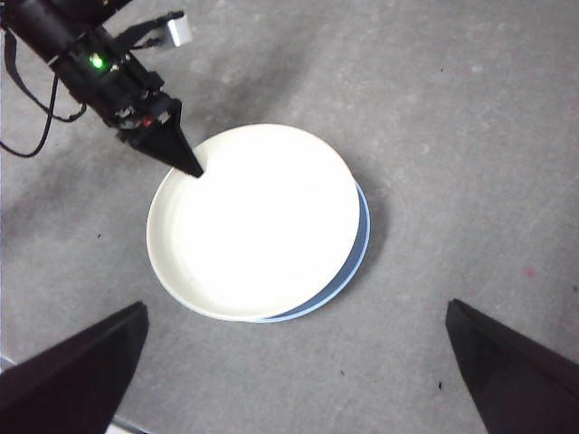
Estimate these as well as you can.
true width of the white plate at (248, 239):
0.199 m
